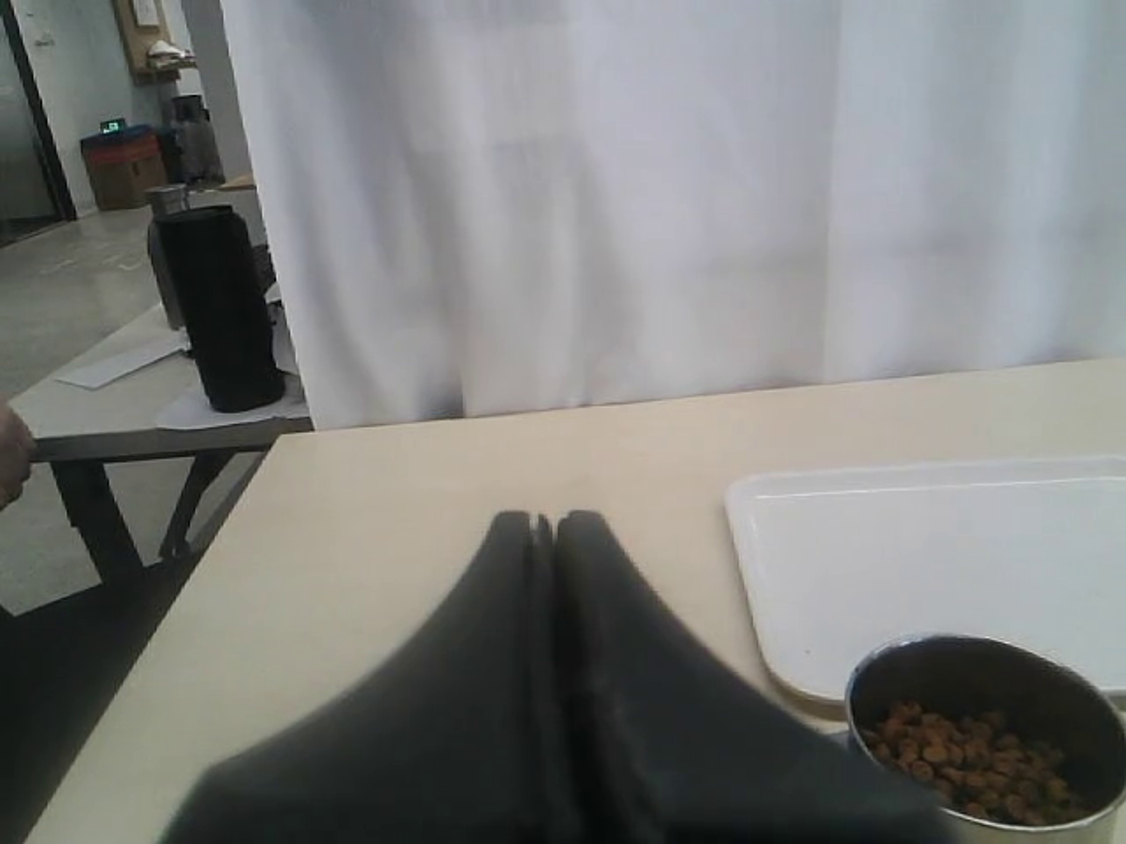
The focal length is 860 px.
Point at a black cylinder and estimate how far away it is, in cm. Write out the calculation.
Position in the image: (204, 241)
Endpoints: (196, 209), (252, 407)
Size in pixels = sqrt((252 - 196)**2 + (407 - 209)**2) = 206 px
Actual size ~ 19.8 cm
Depth = focal length * actual size / size in pixels = 860 * 19.8 / 206 = 82.7 cm
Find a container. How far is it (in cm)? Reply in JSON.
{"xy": [959, 676], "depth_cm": 35.5}
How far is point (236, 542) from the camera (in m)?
0.620
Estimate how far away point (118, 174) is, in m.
4.646
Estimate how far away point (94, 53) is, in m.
4.404
